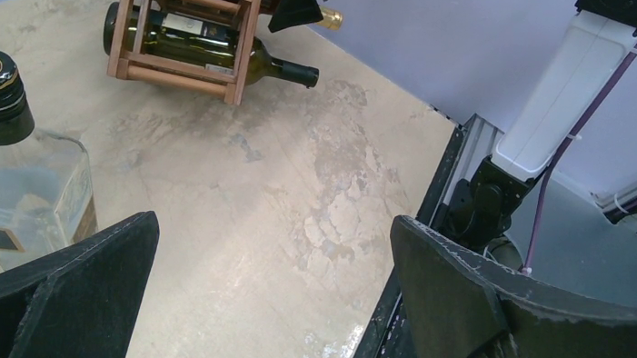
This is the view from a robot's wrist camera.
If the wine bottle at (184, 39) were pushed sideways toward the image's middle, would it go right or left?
Right
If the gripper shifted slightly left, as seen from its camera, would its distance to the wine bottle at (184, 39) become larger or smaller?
Smaller
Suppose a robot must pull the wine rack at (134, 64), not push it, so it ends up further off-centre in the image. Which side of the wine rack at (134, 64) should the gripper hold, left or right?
Left
